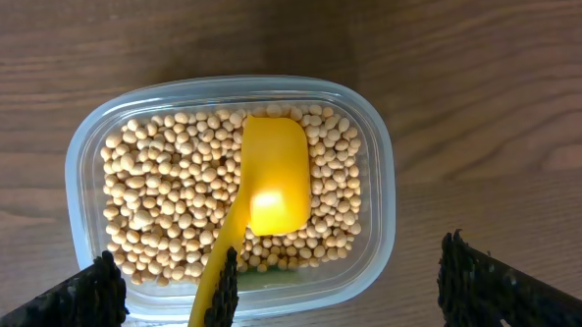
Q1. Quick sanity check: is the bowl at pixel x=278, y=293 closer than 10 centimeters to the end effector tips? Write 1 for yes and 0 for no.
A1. 1

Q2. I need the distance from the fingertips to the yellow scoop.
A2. 5.8 centimeters

